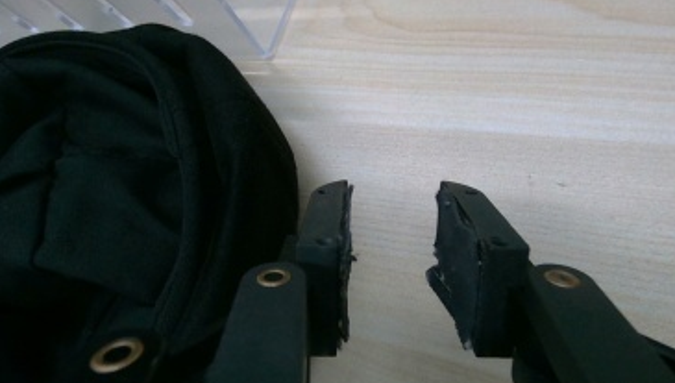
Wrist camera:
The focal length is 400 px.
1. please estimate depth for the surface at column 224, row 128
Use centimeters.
13.0 centimeters
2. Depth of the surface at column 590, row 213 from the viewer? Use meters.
0.125 meters
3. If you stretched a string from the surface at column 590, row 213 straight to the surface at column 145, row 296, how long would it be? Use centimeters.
14.4 centimeters
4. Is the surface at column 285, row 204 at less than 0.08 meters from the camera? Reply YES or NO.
NO
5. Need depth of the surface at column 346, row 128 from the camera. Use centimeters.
17.2 centimeters
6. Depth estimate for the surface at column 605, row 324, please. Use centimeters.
5.8 centimeters
